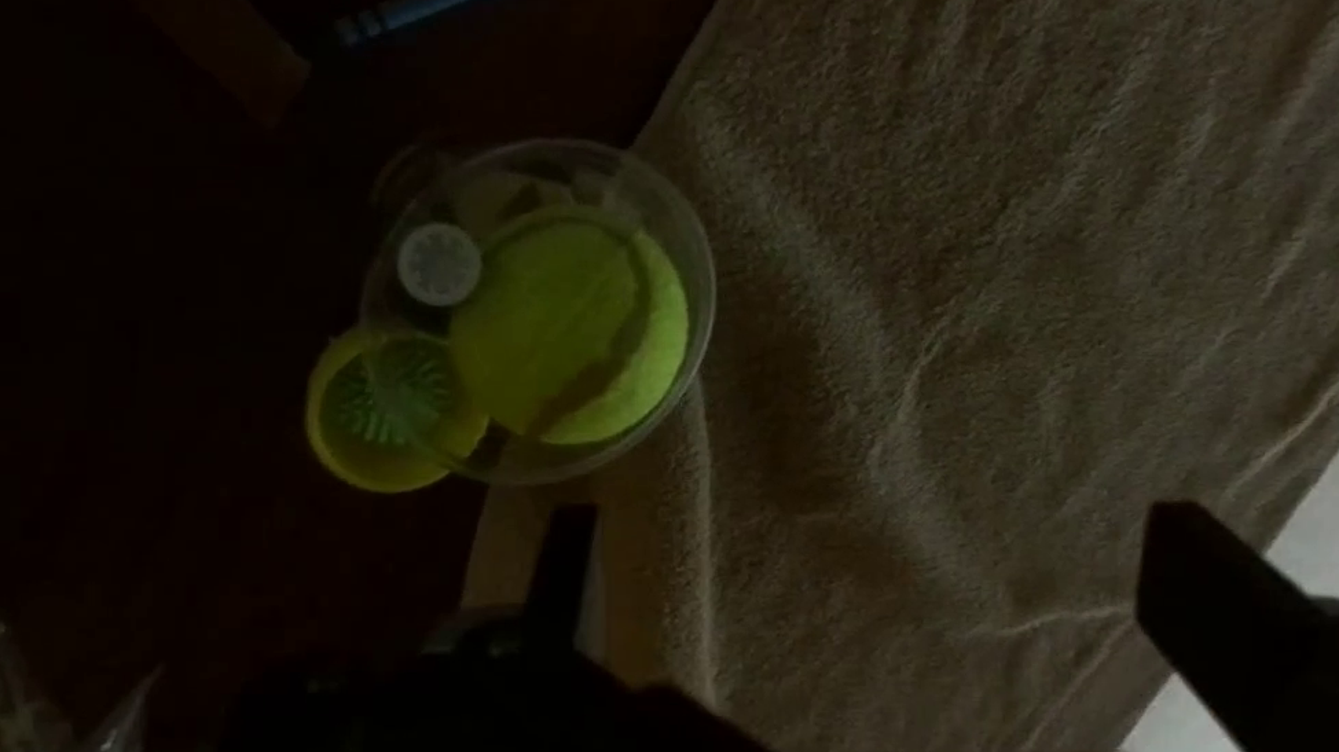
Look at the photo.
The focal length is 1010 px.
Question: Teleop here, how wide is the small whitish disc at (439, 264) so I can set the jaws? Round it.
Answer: 2cm

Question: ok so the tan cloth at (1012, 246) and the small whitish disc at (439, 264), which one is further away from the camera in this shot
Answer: the tan cloth

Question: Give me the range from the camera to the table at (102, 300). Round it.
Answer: 32cm

